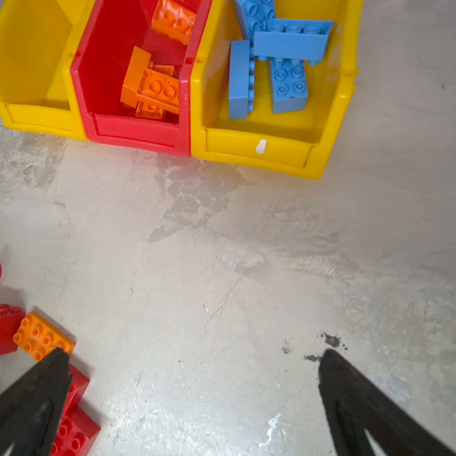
**Question:** So is the red bin located at (133, 128) left of the fingers, or right of them? Tell me briefly.
**Answer:** The answer is left.

**Question:** How far should the end effector advance along its axis to be level with the red bin located at (133, 128), in cm? Tell me briefly.
**Answer:** 21.2 centimetres ahead.

**Question:** Based on the hand-eye camera, up or down to aim at the red bin located at (133, 128)? Tell me briefly.
**Answer:** In the picture, up.

